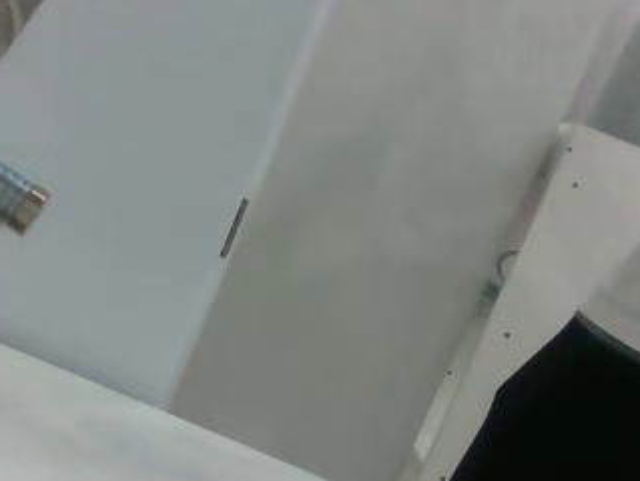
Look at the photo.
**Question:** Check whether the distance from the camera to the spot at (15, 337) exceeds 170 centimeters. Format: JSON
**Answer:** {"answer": false}

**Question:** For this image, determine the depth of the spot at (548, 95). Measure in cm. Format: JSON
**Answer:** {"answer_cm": 176.0}

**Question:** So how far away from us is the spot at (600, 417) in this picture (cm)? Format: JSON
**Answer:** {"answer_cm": 88.9}

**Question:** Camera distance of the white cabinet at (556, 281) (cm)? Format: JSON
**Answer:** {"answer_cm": 175.5}

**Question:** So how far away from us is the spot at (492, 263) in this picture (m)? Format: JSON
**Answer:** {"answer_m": 1.808}

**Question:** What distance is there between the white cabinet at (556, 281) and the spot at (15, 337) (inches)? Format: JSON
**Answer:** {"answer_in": 42.7}

